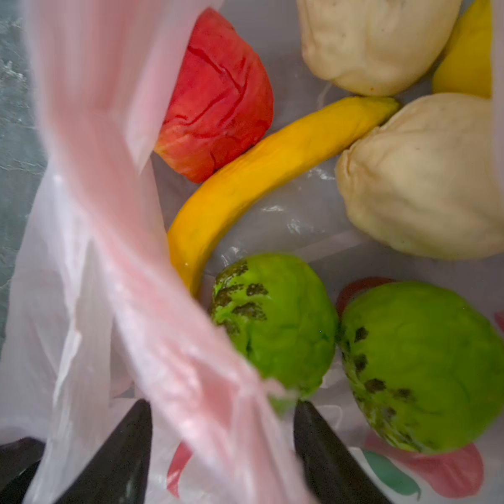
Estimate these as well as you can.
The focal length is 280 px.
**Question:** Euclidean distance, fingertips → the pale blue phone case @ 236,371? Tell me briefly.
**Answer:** I can't see the pale blue phone case here.

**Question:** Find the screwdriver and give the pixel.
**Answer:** I can't tell, because I don't see any screwdriver.

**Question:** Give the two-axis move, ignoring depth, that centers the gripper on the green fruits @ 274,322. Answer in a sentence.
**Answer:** Depth aside, aligning with the green fruits @ 274,322 needs a move of 0.023 m to the right and 0.006 m up.

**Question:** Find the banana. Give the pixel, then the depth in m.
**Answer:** 274,166, 0.157 m

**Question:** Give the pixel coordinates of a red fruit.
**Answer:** 217,100

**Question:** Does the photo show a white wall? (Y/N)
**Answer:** N

